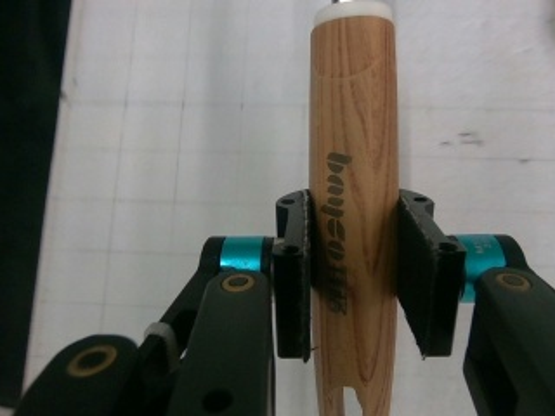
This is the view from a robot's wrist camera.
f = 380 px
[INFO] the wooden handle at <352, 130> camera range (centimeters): 8.1
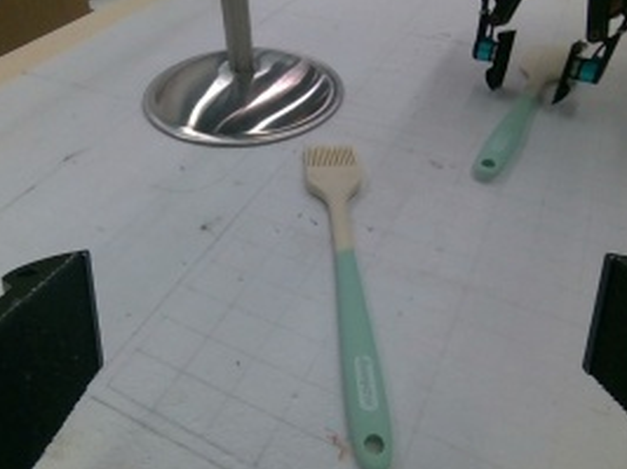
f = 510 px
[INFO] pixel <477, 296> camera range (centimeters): 24.1
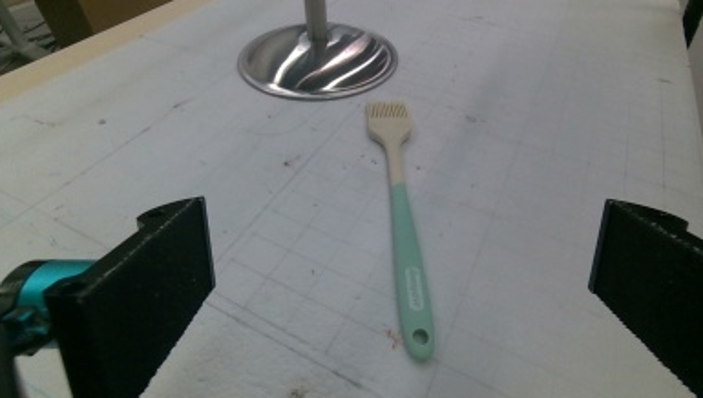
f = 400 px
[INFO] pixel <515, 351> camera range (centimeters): 18.1
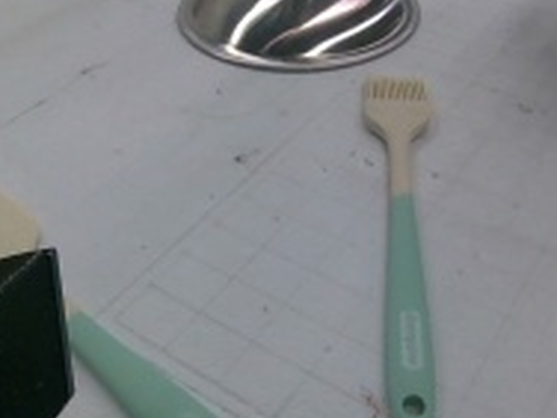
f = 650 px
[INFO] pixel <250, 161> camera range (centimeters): 29.7
